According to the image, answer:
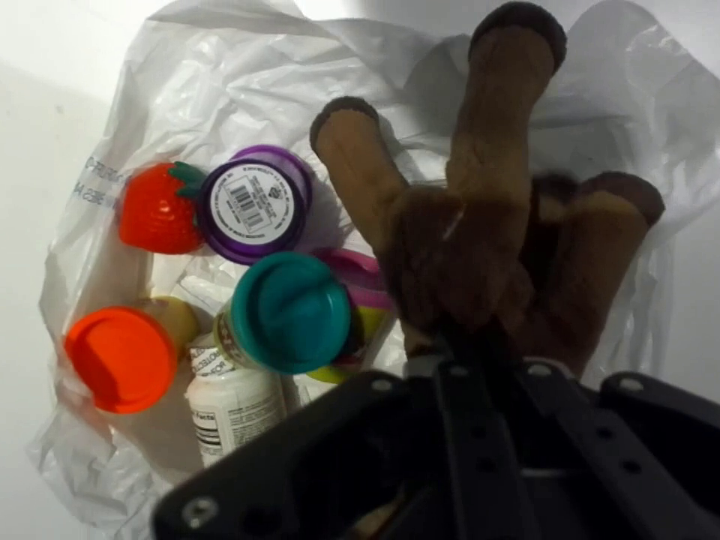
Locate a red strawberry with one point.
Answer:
(157,210)

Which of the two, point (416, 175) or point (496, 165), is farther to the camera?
point (416, 175)

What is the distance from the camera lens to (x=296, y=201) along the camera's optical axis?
238 mm

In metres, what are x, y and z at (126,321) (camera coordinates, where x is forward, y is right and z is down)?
(0.255, -0.107, 0.024)

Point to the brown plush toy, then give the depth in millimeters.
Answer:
(466,258), 152 millimeters

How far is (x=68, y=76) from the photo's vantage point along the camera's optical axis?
0.285 m

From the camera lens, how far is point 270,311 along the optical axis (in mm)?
229

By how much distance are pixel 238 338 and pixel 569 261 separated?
0.130 metres

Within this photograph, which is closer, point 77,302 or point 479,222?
point 479,222

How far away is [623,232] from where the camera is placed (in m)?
0.167

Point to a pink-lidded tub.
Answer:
(362, 274)

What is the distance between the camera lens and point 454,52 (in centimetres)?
22.5

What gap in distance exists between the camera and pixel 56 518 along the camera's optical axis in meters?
0.352

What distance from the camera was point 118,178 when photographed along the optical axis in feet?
0.861

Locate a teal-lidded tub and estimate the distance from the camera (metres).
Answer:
(292, 311), 0.231 metres

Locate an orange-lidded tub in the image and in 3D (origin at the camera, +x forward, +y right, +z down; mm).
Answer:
(121, 358), at (259, -111, 42)

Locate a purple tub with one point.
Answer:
(252,202)

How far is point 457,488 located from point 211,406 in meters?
0.209

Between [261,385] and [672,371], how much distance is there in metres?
0.219

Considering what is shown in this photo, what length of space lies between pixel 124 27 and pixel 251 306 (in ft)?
0.535

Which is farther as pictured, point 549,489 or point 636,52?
point 636,52

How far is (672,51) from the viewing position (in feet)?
0.729

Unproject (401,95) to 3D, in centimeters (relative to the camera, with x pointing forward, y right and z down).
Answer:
(24.3, 1.8, -7.7)
